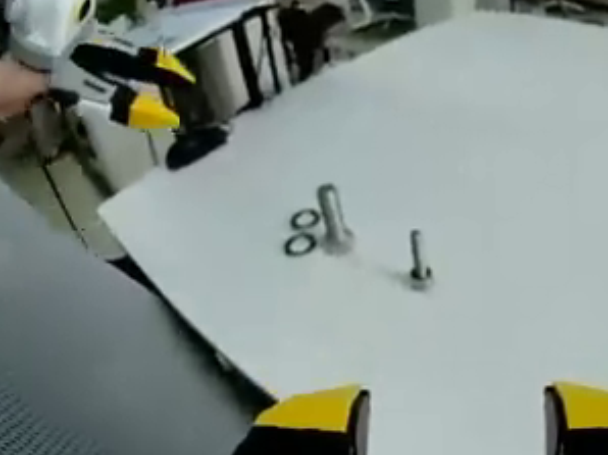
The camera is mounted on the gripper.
<question>Depth to the surface at (447,347), please. Tell me briefly.</question>
<answer>30.0 cm from the camera.</answer>
<question>I'd like to know which is nearer the camera: the surface at (458,152) or the surface at (419,84). Answer in a sentence.</question>
<answer>The surface at (458,152) is closest.</answer>
<question>The surface at (435,384) or the surface at (360,213), which one's closer? Tell me briefly.</question>
<answer>Looks like the surface at (435,384).</answer>
<question>depth from camera for the surface at (504,251)
Tell me briefly.</question>
<answer>35.7 cm from the camera.</answer>
<question>Compute the depth of the surface at (135,231) in camera coordinates. Tell me briefly.</question>
<answer>Looks like 55.1 cm.</answer>
